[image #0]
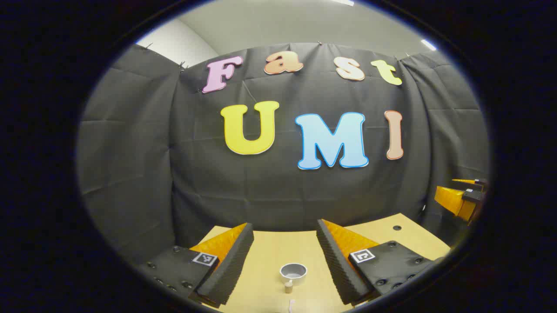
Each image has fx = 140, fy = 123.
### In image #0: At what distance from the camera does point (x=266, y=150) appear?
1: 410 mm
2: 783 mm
2

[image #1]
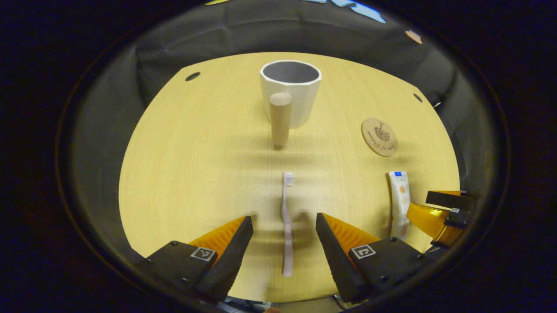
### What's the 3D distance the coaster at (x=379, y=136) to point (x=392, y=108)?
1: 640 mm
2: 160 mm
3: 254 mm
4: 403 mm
2

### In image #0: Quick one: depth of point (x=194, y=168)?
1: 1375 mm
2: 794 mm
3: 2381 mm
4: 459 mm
2

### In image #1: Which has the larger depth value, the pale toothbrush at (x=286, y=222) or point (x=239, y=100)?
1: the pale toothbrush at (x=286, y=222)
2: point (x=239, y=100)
2

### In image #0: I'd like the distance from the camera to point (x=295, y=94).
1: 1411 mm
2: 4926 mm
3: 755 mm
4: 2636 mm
3

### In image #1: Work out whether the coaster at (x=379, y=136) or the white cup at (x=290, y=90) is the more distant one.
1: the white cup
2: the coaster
2

